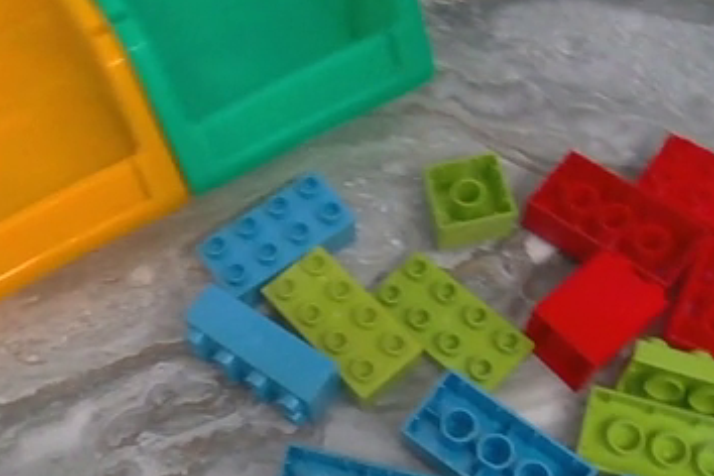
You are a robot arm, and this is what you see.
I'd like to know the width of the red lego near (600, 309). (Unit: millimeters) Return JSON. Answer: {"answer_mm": 32}
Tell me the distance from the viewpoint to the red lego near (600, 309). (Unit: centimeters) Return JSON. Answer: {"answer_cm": 29.4}
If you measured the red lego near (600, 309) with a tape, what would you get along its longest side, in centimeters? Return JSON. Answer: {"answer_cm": 4.7}
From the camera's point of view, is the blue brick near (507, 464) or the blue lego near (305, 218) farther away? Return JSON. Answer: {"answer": "blue lego"}
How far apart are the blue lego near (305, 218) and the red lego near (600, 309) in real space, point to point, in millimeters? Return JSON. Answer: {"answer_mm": 124}
